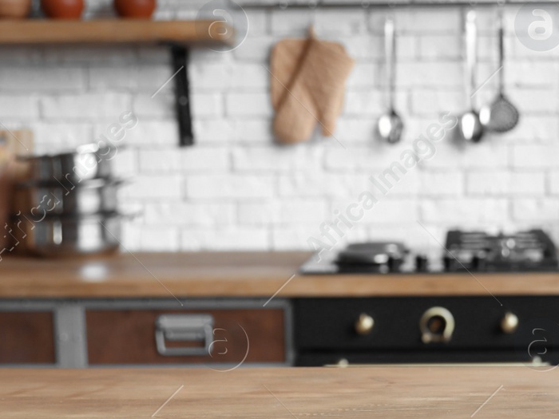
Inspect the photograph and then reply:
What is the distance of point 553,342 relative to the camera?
2290mm

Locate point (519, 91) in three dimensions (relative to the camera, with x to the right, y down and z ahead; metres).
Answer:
(0.76, -0.37, 2.95)

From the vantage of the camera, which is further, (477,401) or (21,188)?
(21,188)

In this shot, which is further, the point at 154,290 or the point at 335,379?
the point at 154,290

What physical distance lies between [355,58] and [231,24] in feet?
1.33

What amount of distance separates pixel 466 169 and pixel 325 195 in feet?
1.50

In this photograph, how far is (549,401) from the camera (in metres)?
0.96

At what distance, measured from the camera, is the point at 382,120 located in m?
2.98

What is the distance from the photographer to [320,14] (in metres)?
3.00

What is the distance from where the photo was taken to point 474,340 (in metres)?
2.30

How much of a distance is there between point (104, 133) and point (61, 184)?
1.18 ft

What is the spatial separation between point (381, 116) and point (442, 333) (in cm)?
91

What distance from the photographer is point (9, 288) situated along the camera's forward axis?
8.09 feet

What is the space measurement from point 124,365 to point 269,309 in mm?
395

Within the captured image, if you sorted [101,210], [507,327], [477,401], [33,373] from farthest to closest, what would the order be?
[101,210] > [507,327] > [33,373] > [477,401]

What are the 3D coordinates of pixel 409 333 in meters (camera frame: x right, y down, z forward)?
(0.32, 0.30, 2.32)

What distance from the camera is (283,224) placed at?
3067mm

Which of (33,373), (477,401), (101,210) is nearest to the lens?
(477,401)

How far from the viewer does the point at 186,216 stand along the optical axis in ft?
10.2

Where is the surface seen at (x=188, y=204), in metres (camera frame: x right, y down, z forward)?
(-0.29, -0.02, 3.11)

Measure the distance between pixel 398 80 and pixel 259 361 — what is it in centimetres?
107

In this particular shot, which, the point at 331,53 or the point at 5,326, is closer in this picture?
the point at 5,326

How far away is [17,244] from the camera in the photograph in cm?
297
